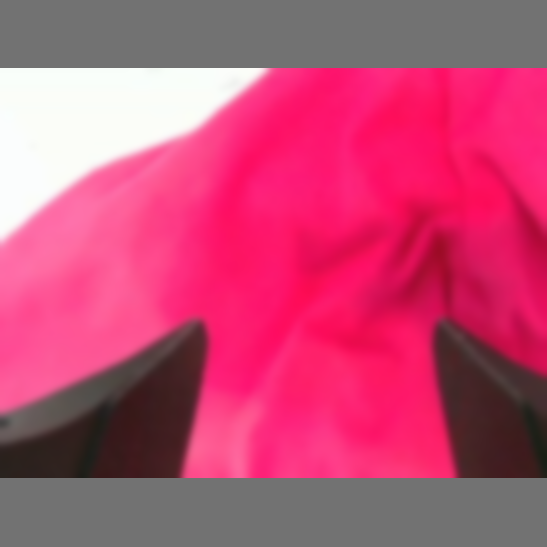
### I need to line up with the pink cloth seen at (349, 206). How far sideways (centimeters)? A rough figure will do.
1 centimetre right

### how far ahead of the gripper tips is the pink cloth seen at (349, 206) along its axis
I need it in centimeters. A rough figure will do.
about 6 centimetres

